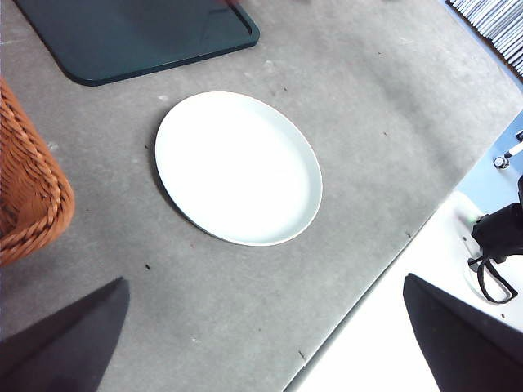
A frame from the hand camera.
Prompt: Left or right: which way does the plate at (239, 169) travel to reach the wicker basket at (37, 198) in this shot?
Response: left

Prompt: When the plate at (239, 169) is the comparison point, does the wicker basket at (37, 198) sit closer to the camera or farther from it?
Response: closer

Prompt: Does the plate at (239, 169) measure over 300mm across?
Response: No

